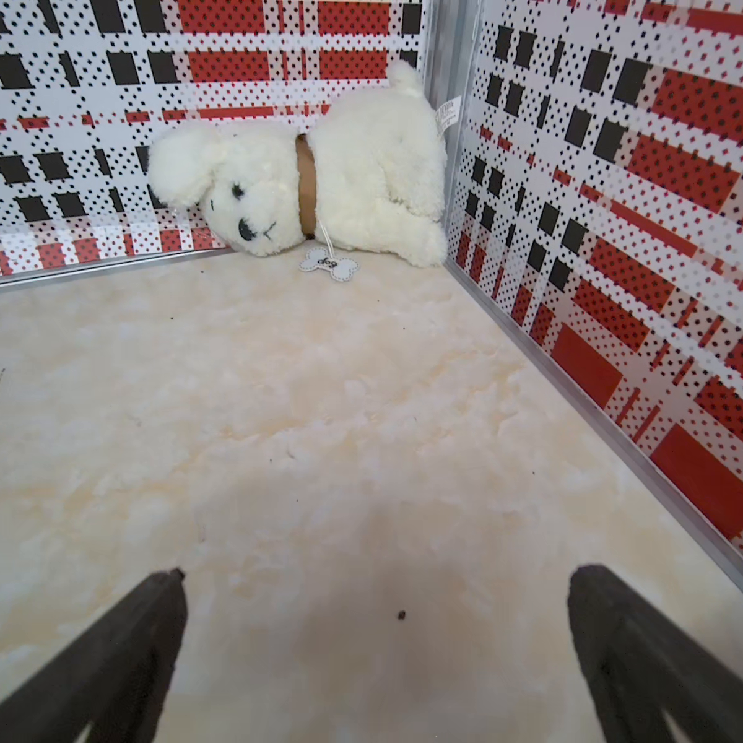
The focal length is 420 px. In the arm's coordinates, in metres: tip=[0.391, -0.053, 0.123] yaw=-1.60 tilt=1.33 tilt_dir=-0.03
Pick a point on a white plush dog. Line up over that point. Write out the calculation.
White plush dog: pixel (230, 166)
Spot straight below the gripper: (364, 726)
Offset right in the picture: about -0.127 m
Offset up in the picture: about 0.340 m
Picture right, in the arm's axes = (cos(yaw), sin(yaw)) = (cos(-1.60), sin(-1.60)) = (-0.029, -1.000)
Picture up, in the arm's axes = (-sin(yaw), cos(yaw)) = (1.000, -0.029)
Move = offset right * picture right + offset up * picture up = -0.127 * (-0.029, -1.000) + 0.340 * (1.000, -0.029) = (0.344, 0.117) m
Goal = tip + move = (0.391, -0.053) + (0.344, 0.117) = (0.735, 0.064) m
Distance to move = sqrt(0.344^2 + 0.117^2) = 0.363 m
Lined up before the move (within 0.02 m)? 0.363 >= 0.02, so no
